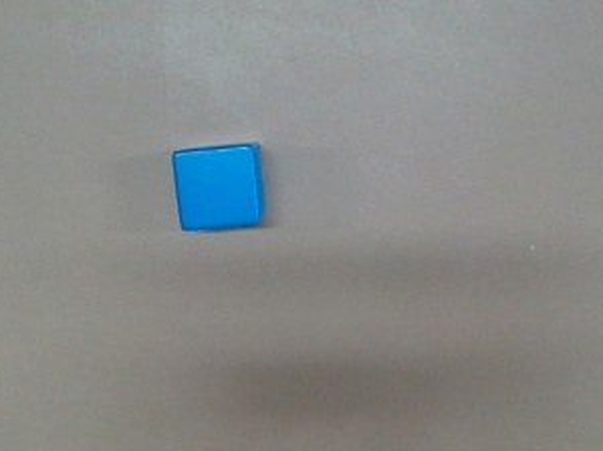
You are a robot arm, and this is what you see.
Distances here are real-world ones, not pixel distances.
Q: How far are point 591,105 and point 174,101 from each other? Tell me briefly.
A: I'd say 27.5 cm.
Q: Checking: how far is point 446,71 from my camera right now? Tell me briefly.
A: I'd say 51.2 cm.
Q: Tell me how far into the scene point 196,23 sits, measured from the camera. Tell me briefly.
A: Roughly 51.4 cm.
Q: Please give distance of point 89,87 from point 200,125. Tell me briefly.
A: Approximately 7.7 cm.
